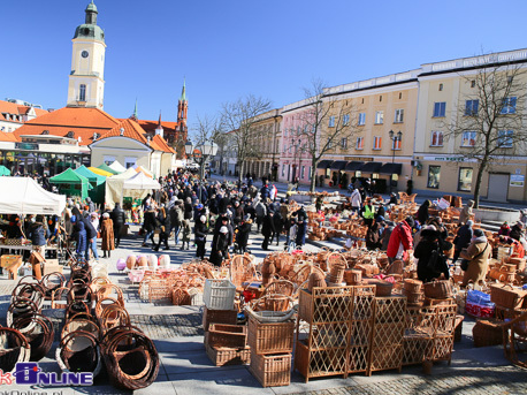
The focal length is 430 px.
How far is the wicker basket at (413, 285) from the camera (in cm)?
644.5
